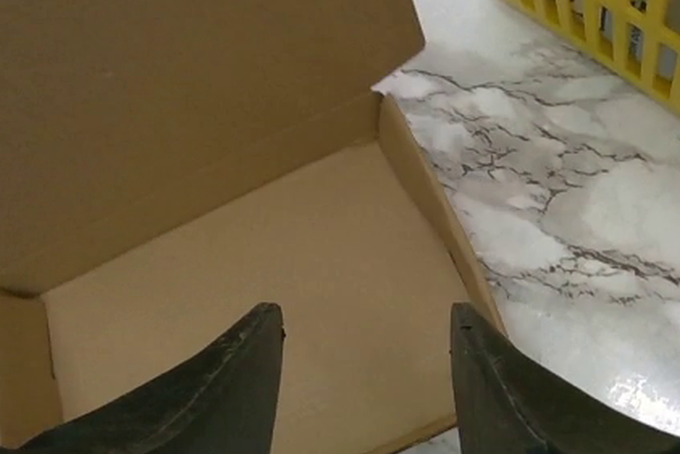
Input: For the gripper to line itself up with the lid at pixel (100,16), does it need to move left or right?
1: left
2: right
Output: 1: left
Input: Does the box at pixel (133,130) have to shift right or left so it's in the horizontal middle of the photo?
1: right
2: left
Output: 1: right
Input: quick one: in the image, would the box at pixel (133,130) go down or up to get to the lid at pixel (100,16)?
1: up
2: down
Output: 1: up
